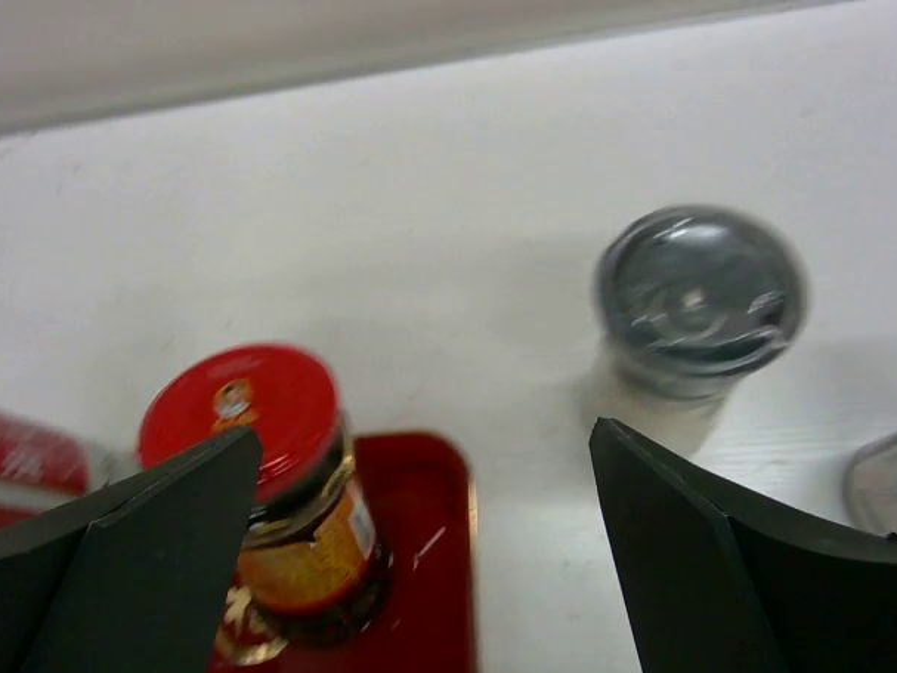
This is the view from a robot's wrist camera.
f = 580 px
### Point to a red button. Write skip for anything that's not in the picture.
skip

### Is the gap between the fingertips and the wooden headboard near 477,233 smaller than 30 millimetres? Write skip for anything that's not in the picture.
skip

### How far to go forward till I'm level with the red-capped jar? (in mm) Roughly is fine. Digits only. Write skip for anything that's not in the picture.
22

